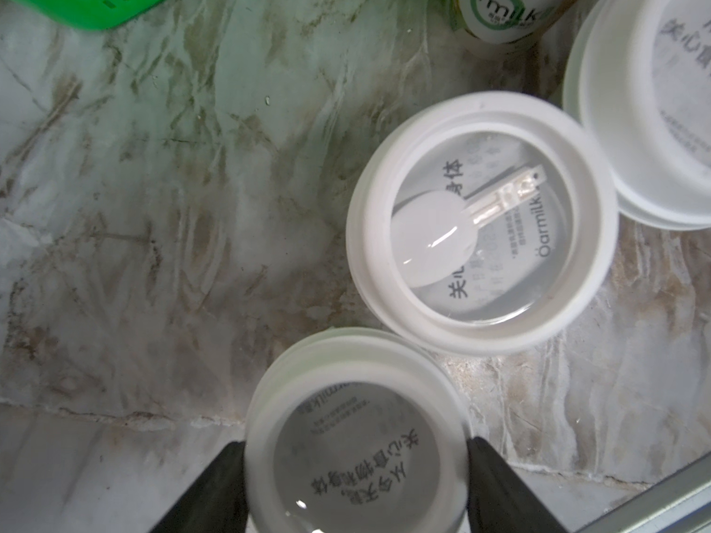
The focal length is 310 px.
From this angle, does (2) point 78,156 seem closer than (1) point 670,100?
No

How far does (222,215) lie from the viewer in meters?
0.163

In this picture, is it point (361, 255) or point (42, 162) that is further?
point (42, 162)

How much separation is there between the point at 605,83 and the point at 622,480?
0.592ft

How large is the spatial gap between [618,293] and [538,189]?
11.3cm

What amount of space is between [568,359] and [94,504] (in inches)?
10.54

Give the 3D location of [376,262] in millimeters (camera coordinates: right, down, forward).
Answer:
(6, -1, 84)

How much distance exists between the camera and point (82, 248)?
168 millimetres

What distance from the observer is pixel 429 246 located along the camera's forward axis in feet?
0.274

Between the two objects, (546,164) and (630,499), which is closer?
(546,164)

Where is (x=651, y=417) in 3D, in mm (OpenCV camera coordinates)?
(149, 71, 157)

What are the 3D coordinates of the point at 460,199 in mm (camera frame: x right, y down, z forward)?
(28, -16, 83)

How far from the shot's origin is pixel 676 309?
6.05 inches

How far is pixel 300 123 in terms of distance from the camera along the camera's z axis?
15.9 cm

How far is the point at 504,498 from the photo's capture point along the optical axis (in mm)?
68

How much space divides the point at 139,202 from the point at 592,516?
28.1 centimetres

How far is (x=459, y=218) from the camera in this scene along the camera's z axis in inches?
3.30

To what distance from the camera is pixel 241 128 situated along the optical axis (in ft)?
0.526

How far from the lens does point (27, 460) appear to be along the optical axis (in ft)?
0.575

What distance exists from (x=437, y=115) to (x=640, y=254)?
141 mm

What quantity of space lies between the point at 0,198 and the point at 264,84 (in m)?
0.154
